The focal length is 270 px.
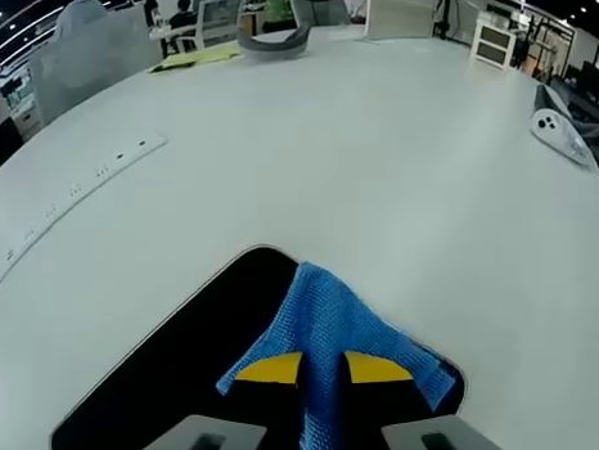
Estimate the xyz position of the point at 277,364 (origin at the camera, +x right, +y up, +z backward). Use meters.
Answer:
(-0.010, -0.056, -0.100)

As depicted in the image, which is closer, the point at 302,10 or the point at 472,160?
the point at 472,160

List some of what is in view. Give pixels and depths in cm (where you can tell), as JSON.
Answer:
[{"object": "mirror", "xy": [165, 377]}, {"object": "blue cleaning cloth", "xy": [333, 329], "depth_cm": 11.8}, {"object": "white table", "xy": [377, 165], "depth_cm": 24.8}]

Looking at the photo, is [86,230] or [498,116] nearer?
[86,230]

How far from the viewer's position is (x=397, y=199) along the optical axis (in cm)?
21.5

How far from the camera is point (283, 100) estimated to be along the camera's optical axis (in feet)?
1.18

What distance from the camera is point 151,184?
0.24 m

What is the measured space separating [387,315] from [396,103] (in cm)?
32.8

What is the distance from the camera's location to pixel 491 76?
619 millimetres

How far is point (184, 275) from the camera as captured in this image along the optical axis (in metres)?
0.17

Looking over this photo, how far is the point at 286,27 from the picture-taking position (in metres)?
1.15

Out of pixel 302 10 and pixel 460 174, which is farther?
pixel 302 10

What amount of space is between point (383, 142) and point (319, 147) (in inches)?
2.85

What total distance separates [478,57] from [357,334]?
1.29m

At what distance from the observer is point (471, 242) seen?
18.3cm

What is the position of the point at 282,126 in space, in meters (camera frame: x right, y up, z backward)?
(-0.021, 0.115, -0.303)

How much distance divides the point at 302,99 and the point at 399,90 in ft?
0.58

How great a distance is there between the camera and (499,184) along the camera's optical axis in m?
0.23
